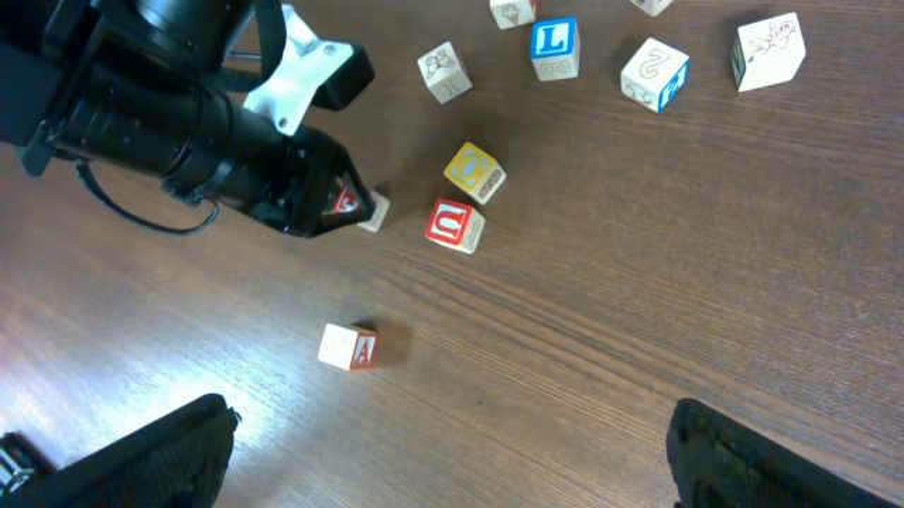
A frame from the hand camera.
If the pale block at pixel column 444, row 72 and the butterfly block at pixel column 654, row 72 were packed into a tray keeping their left-to-right order from the photo, which end would the butterfly block at pixel column 654, row 72 go in, right or left?
right
If the left and right halves of the photo were swapped, would the butterfly block at pixel column 654, row 72 end up in the right half?
no
